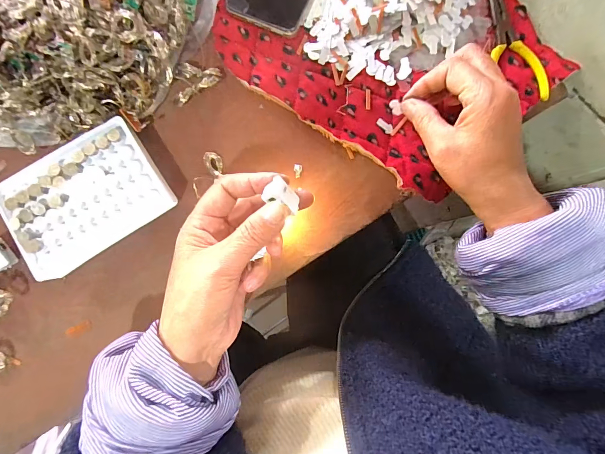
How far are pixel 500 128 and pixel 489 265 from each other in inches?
4.09

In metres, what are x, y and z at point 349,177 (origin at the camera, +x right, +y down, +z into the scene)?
(0.044, -0.048, 0.321)

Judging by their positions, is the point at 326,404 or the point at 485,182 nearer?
the point at 485,182

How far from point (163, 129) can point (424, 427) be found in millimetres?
329

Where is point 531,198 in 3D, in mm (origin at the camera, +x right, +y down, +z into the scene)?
(179, -22, 265)

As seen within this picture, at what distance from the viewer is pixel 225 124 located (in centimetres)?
32.6

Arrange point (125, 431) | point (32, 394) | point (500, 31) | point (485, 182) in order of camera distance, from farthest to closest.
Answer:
point (500, 31) → point (32, 394) → point (485, 182) → point (125, 431)

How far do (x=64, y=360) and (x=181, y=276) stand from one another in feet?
0.578

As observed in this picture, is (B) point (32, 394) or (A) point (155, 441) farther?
(B) point (32, 394)

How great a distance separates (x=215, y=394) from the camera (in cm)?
24.4

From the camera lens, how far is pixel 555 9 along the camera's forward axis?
12.80 inches

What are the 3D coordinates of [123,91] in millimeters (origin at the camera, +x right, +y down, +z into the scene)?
(-162, -122, 290)

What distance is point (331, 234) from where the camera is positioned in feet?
1.033

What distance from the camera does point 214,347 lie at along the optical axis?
0.236 metres

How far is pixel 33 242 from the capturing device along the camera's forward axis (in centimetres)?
27.1

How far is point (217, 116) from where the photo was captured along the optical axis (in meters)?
0.326

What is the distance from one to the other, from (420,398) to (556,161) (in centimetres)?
36.2

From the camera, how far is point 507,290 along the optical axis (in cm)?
27.1

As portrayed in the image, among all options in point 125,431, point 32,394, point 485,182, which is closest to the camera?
point 125,431

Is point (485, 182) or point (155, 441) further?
point (485, 182)

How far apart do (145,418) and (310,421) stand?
14.3 centimetres

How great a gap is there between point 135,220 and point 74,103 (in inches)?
4.22

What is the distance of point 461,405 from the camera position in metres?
0.220
